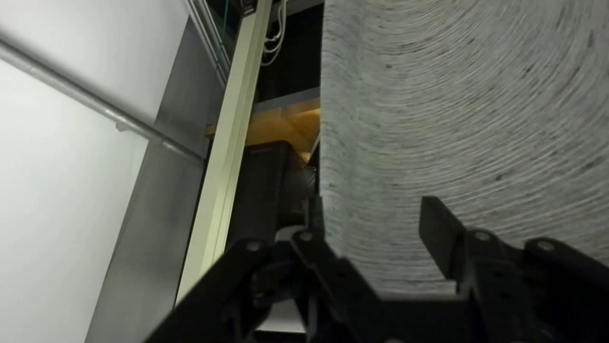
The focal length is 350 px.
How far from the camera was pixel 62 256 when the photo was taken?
3.248ft

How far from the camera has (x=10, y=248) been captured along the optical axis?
34.87 inches

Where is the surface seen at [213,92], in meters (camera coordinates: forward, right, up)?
(1.695, -0.450, 0.386)

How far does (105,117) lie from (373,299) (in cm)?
130.3

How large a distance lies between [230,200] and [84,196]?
0.44 m

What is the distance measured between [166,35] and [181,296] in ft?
3.57

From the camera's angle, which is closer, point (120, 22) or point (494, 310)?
point (494, 310)

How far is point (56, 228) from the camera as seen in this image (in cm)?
98.9

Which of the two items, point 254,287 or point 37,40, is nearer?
point 254,287

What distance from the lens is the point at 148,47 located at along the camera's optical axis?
54.70 inches

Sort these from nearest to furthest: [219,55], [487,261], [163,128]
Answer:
[487,261] → [163,128] → [219,55]

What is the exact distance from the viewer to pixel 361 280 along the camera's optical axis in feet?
0.31

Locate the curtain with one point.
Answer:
(380, 157)

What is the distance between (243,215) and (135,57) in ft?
2.38

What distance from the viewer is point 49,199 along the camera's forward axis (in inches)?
38.78

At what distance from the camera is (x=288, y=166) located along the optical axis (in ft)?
4.69

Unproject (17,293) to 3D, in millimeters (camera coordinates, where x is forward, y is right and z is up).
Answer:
(884, -729, -306)

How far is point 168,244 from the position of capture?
4.417 feet
